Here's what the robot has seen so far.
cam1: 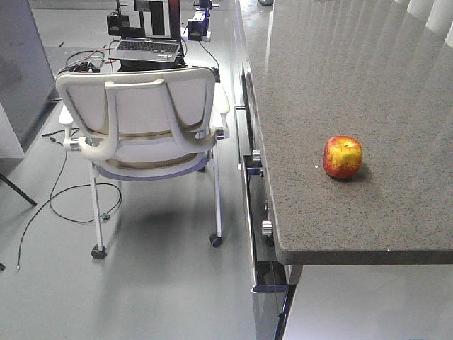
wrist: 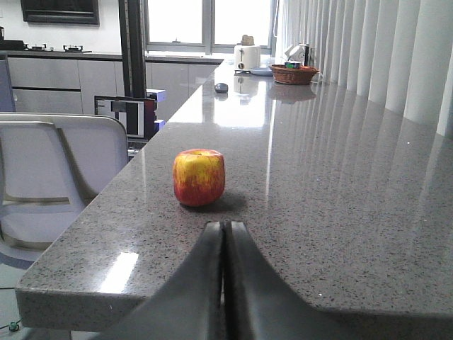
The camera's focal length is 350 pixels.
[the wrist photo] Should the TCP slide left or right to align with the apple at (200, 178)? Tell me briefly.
Left for the apple at (200, 178).
